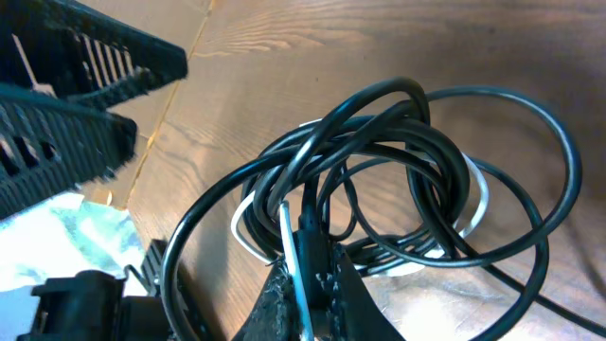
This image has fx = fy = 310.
Relative to the camera, is the spot at pixel x=36, y=233 farther off than the spot at pixel x=472, y=279?
yes
Depth comparison between the spot at pixel x=93, y=47 and the spot at pixel x=265, y=117: which is farther?
The spot at pixel x=265, y=117, I'd say.
From the camera, how far is the spot at pixel x=315, y=298?
Maybe 3 inches.
